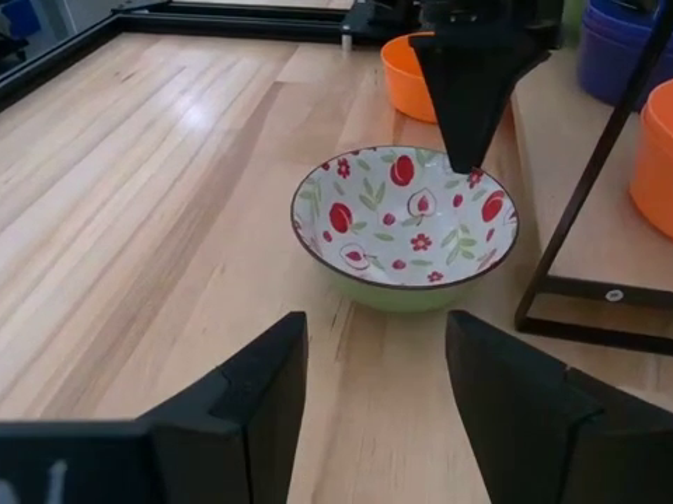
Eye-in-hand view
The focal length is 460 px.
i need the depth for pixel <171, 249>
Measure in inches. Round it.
12in
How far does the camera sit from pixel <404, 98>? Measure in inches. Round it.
16in
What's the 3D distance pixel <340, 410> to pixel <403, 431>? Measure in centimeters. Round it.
3cm
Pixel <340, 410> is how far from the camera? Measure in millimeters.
220mm
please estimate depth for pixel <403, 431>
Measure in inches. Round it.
8in
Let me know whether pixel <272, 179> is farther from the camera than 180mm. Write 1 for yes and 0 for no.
1
